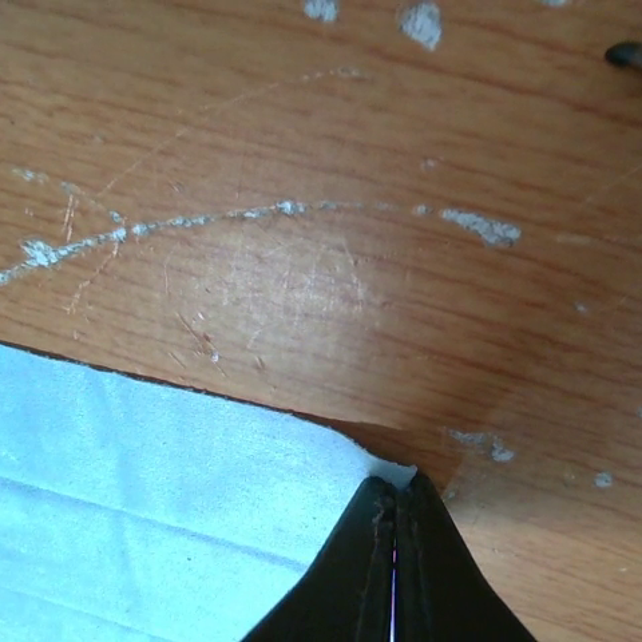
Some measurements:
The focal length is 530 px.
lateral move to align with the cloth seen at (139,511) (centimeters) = left 5.7
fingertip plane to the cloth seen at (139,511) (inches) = 0.5
